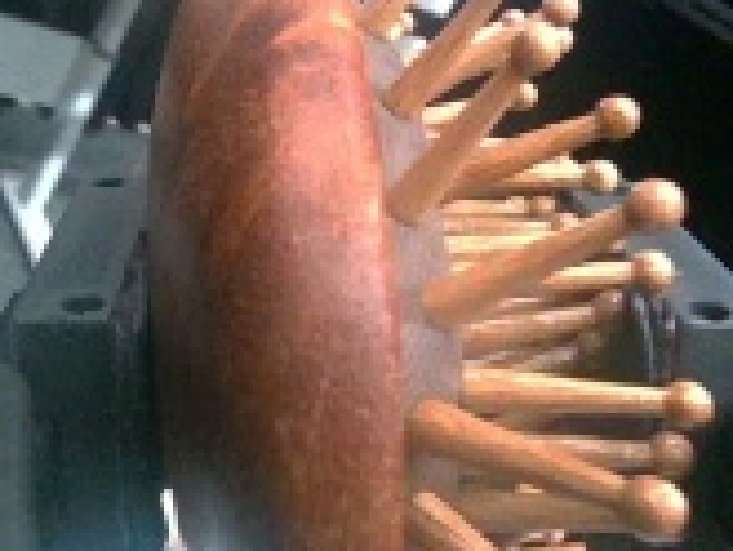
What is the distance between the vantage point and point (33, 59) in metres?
1.666

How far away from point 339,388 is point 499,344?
0.094ft

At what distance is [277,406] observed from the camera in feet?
0.225

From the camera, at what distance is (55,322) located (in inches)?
3.09

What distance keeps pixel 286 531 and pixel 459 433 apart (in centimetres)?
1.8

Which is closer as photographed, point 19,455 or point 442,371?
point 19,455

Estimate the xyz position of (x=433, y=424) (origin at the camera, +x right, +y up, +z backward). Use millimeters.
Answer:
(5, -12, -80)

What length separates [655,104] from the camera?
1.398 metres

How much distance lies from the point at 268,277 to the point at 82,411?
0.023m

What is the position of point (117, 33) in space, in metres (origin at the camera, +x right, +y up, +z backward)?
(-0.446, 0.432, -1.664)

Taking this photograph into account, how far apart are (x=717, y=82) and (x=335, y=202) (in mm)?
1372

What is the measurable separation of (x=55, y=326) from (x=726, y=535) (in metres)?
0.060

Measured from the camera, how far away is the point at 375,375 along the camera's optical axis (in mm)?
69

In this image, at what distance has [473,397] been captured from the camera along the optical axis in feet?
0.290

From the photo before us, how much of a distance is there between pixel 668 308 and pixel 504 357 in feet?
0.051

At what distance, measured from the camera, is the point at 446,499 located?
0.273 feet

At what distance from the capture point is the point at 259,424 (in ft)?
0.227

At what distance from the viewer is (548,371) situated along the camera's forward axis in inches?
3.74

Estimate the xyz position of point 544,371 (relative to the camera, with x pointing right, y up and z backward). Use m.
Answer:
(0.017, -0.009, -0.095)
